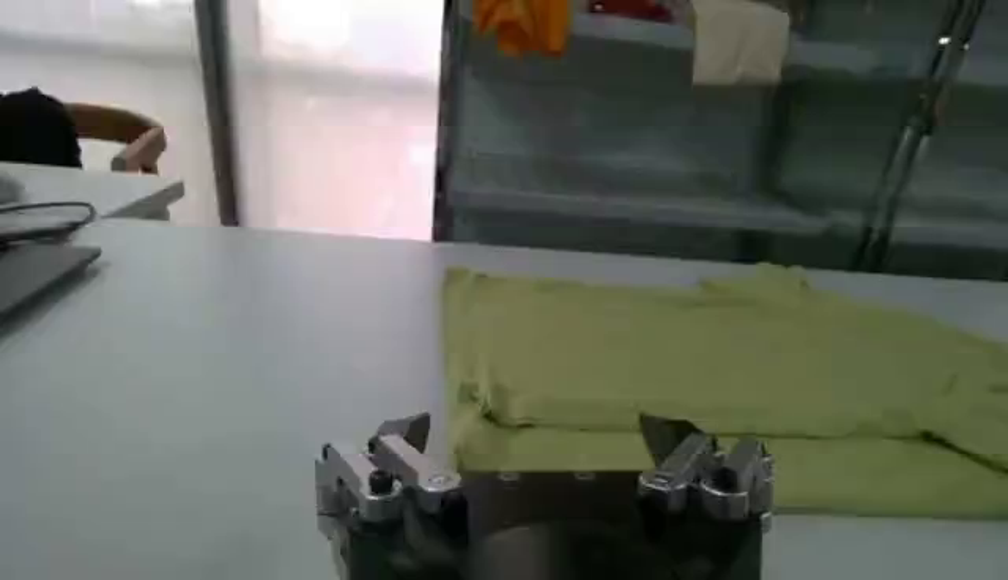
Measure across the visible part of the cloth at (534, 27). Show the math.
True span ≈ 17.5 cm
Edges: (476, 27), (567, 27)
Span in pixels = 567 - 476 = 91 px
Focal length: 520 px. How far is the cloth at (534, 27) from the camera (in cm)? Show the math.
Distance = focal length × true span / span in pixels = 520 × 17.5 / 91 = 100.0 cm
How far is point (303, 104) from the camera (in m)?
1.57
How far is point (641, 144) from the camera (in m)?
1.47
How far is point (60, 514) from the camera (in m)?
0.22
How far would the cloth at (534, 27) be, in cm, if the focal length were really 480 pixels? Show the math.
Distance = focal length × true span / span in pixels = 480 × 17.5 / 91 = 92.3 cm
